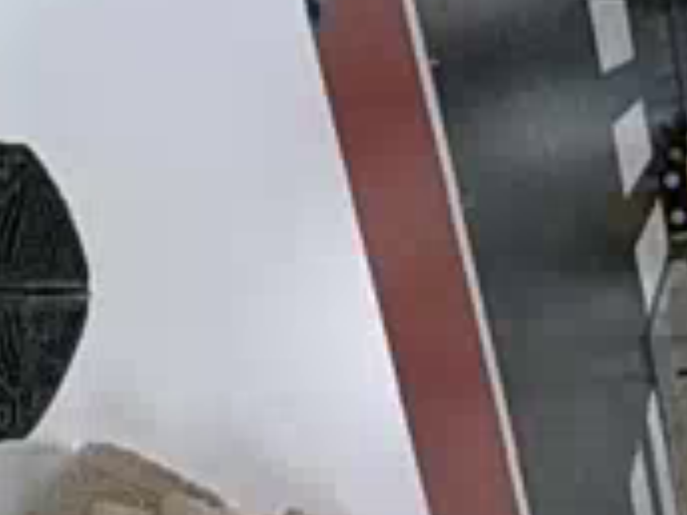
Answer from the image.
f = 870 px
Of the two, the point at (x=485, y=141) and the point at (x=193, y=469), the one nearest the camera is the point at (x=193, y=469).
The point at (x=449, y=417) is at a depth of 112 inches.
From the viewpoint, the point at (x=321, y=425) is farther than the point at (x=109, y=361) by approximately 5 inches.
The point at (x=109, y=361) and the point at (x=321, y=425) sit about 6 inches from each other.
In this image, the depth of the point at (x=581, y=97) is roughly 218 inches.
